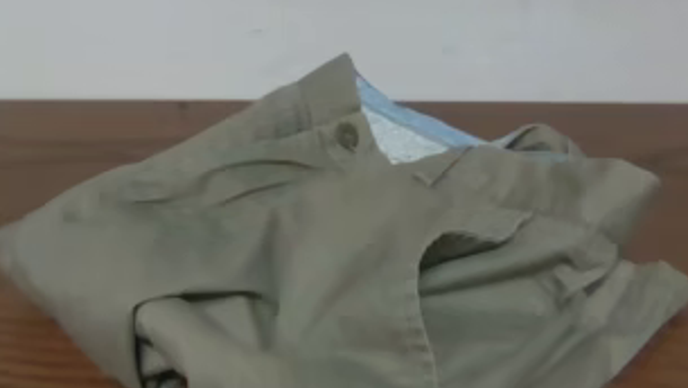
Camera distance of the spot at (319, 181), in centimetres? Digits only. 37.5
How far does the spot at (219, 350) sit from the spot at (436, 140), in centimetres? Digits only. 23.2
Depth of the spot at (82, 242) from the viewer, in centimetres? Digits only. 33.5
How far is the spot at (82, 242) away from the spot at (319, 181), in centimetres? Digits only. 12.0
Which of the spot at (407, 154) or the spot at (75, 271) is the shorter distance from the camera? spot at (75, 271)
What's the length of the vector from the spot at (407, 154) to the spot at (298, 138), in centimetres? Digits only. 6.9
